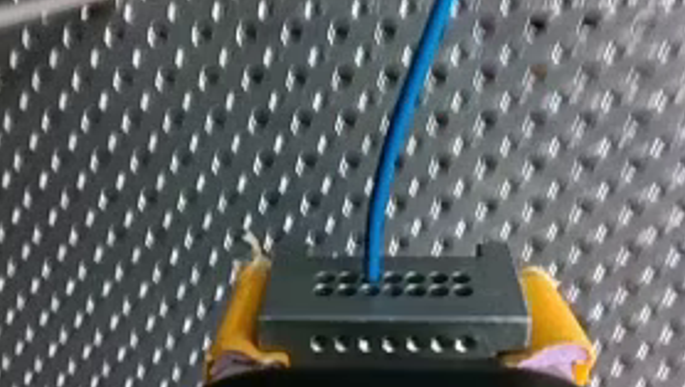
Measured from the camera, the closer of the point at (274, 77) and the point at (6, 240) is the point at (274, 77).
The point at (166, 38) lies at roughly 324 millimeters from the camera.
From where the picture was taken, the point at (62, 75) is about 343 millimeters away.
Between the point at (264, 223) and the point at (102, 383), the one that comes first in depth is the point at (264, 223).
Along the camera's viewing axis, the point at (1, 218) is 381 millimeters out.
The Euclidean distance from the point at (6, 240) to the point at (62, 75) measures 99 millimeters.
